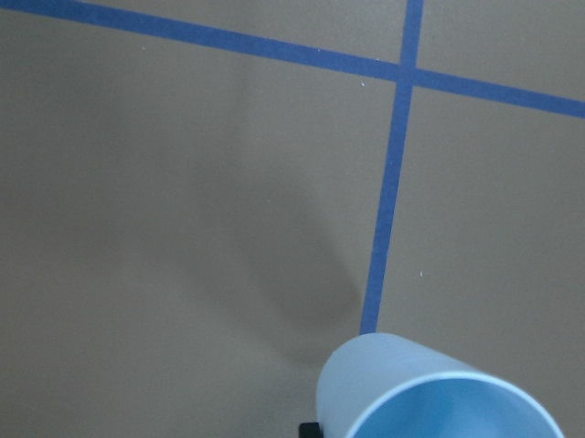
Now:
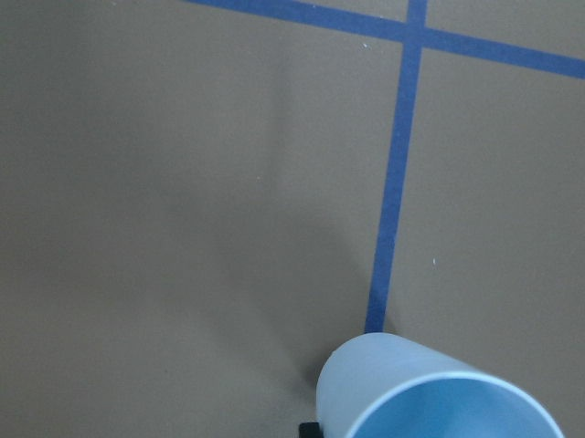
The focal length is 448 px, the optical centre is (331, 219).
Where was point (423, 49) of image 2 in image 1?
[414, 87]
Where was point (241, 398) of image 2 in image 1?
[251, 391]
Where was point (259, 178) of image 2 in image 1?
[269, 200]
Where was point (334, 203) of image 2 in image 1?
[334, 222]
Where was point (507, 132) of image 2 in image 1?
[487, 160]
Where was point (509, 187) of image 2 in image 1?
[487, 208]
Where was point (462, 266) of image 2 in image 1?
[445, 277]
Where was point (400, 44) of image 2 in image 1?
[394, 83]
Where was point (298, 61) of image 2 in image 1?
[304, 98]
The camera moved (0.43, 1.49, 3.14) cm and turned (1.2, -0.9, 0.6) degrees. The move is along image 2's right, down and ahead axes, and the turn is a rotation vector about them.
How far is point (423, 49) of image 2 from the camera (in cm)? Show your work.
Match in image 1: (414, 87)
Lens distortion: small
With the camera's turn undone = (414, 87) rotated by (-1.2, 0.9, -0.6) degrees = (419, 96)
Disparity in y = 96 − 49 = 47 px
Pixels from centre = 96 − 219 = -123 px
Depth = (focal length × move down − pixels from centre × move ahead) / disparity = (448 × 1.49 − (-123) × 3.14) / 47 = (667.52 − (-386.22)) / 47 = 1053.74 / 47 = 22.4 cm
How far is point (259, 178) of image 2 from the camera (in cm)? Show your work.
Match in image 1: (269, 200)
Lens distortion: small
With the camera's turn undone = (269, 200) rotated by (-1.2, 0.9, -0.6) degrees = (276, 210)
Disparity in y = 210 − 178 = 32 px
Pixels from centre = 210 − 219 = -9 px
Depth = (focal length × move down − pixels from centre × move ahead) / disparity = (448 × 1.49 − (-9) × 3.14) / 32 = (667.52 − (-28.26)) / 32 = 695.78 / 32 = 21.7 cm
